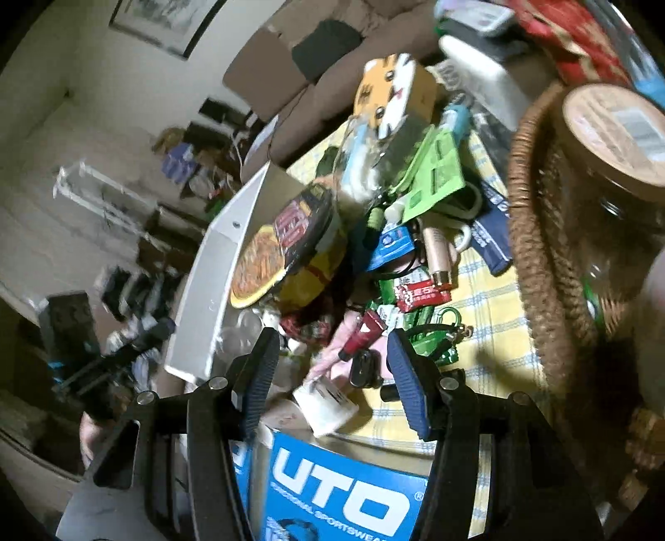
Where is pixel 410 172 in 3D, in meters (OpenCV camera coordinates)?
(0.084, -0.102, 0.250)

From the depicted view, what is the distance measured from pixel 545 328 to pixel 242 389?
0.129 m

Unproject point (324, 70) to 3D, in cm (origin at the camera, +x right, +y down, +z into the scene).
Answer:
(-3.5, -100.6, 102.5)

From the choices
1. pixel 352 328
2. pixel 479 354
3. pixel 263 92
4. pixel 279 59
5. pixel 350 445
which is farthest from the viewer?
pixel 263 92

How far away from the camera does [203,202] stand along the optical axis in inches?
80.02

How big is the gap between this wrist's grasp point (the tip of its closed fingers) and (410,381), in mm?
52

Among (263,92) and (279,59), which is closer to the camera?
(279,59)

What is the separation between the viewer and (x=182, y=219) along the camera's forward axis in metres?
1.494

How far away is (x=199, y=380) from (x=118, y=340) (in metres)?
1.131

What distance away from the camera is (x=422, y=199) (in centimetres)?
20.3

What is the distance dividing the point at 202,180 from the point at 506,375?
2163 millimetres

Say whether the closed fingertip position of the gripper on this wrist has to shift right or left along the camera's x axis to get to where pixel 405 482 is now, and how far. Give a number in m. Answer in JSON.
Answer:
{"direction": "right", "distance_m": 0.043}

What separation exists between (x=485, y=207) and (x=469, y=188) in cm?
2.7

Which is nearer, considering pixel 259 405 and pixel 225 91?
pixel 259 405

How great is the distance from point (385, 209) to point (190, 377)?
1.159ft

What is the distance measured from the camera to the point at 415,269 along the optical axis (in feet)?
0.741

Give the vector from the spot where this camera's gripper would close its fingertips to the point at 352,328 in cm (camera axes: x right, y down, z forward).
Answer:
(2.0, 2.4, 12.5)

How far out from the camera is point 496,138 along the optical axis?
0.690ft

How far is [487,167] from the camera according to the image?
215 mm

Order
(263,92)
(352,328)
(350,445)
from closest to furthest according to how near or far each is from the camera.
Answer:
(350,445)
(352,328)
(263,92)

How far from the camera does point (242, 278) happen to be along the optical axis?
0.285 meters

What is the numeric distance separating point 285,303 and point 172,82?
2225mm

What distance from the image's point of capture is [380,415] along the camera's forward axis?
200mm

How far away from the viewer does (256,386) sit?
0.282 feet

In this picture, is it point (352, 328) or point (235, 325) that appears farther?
point (235, 325)

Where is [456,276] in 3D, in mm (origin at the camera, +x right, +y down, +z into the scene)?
(110, 7, 205)

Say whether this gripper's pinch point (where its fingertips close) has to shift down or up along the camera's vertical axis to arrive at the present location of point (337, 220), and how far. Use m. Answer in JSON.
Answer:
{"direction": "up", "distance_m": 0.082}
